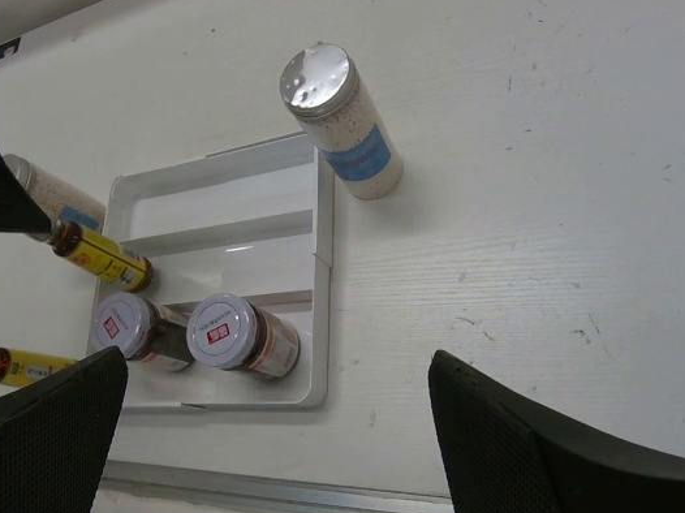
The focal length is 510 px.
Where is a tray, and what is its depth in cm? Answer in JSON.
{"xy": [235, 220], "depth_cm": 55.8}
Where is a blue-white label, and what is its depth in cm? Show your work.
Position in the image: (362, 162)
Edge pixels: (335, 170), (386, 145)
Apparent size = sqrt((386 - 335)^2 + (170 - 145)^2) = 57 px
True size: about 4.9 cm
Depth = focal length * true size / apparent size = 510 * 4.9 / 57 = 43.8 cm
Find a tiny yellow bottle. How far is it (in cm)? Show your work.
Position in the image: (14, 369)
Edge pixels: (4, 385), (10, 349)
Apparent size = sqrt((10 - 4)^2 + (385 - 349)^2) = 36 px
True size: about 3.7 cm
Depth = focal length * true size / apparent size = 510 * 3.7 / 36 = 52.4 cm
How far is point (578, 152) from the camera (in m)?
0.423
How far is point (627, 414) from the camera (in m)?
0.360
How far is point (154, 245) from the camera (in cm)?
58.7
